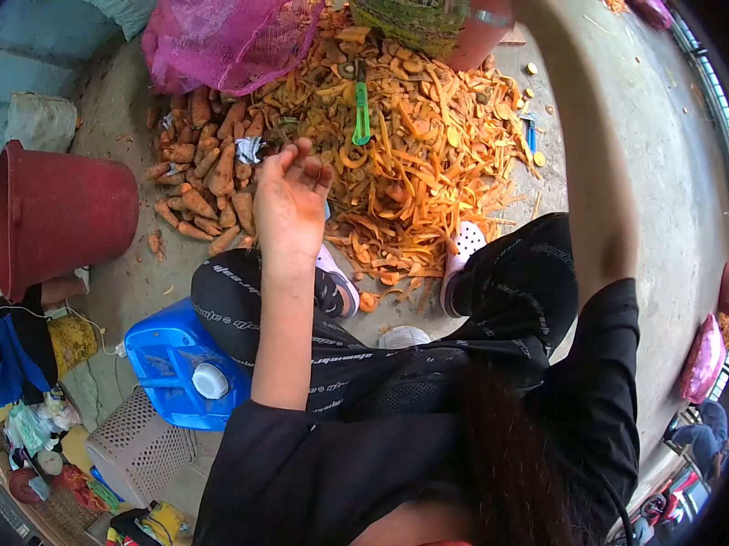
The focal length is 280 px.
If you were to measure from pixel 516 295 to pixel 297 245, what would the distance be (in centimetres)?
29.4

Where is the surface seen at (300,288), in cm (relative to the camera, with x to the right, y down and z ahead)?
(-6.0, 1.5, 25.9)

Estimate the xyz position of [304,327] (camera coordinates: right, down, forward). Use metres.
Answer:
(-0.063, 0.057, 0.286)

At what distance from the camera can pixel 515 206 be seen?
2.183 ft

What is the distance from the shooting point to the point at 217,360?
44.9cm

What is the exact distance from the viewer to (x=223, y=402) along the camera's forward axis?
458 millimetres

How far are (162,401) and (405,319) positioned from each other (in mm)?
656

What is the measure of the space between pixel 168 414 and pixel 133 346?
0.584 ft

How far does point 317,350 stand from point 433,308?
0.450m

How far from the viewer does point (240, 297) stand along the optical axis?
0.295m

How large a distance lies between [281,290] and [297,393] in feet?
0.477

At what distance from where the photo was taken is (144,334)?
16.38 inches

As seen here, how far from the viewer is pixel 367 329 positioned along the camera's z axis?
2.453 ft

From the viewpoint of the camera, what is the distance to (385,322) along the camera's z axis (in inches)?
29.43

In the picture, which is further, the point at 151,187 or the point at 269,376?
the point at 151,187

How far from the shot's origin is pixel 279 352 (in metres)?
0.275

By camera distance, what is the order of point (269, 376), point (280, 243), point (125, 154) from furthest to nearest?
point (125, 154) > point (269, 376) > point (280, 243)

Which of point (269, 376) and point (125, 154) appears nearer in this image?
point (269, 376)

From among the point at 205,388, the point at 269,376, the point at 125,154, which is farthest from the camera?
the point at 125,154

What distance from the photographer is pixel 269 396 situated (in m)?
0.288

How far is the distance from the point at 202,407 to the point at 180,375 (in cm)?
7.9

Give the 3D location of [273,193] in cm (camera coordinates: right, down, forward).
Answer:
(-7.8, -6.9, 22.7)
